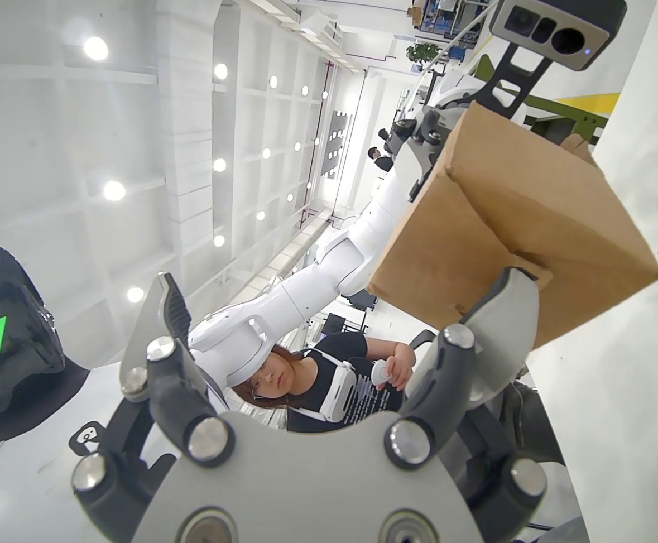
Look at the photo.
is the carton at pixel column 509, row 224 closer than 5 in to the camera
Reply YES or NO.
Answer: YES
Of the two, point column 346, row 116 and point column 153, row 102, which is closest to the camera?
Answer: Point column 153, row 102
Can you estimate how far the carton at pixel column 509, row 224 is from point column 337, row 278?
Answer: 16.1 in
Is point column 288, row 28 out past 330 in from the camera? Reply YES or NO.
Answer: NO
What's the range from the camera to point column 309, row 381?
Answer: 33.5 in
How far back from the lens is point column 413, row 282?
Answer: 4.9 in
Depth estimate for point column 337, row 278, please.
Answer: 19.4 in
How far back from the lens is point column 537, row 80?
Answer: 6.8 in
